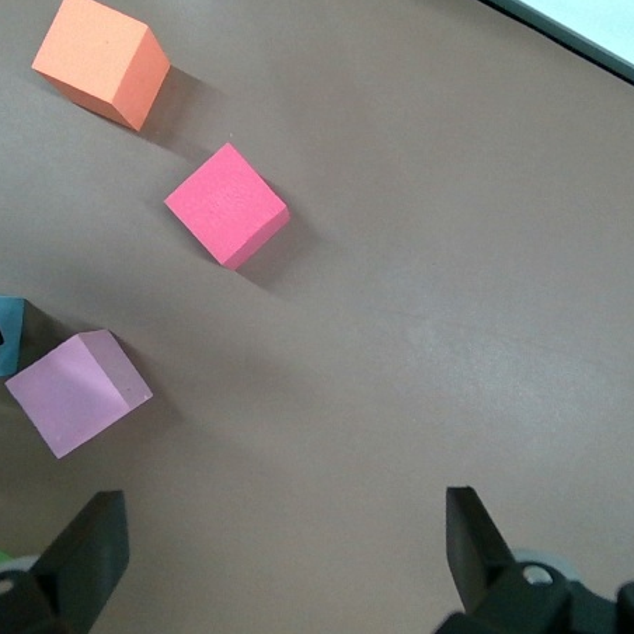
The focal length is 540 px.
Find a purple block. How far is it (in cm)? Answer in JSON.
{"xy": [84, 385], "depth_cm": 36.3}
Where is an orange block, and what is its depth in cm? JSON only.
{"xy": [100, 55], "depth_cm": 36.3}
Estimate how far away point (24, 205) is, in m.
0.422
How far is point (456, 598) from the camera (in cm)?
42.6
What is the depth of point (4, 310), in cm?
39.0
